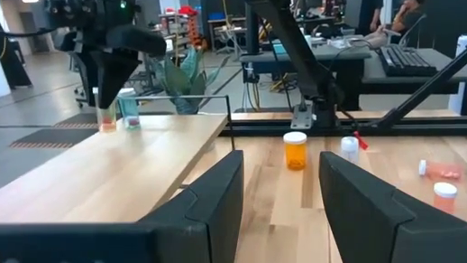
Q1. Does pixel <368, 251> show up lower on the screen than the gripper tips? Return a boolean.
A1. True

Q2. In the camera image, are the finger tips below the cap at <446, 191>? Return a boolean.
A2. False

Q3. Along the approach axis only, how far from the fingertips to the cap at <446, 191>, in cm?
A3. 22.6

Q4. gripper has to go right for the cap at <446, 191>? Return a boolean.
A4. True

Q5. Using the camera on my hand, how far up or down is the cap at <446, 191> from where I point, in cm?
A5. 17.2 down

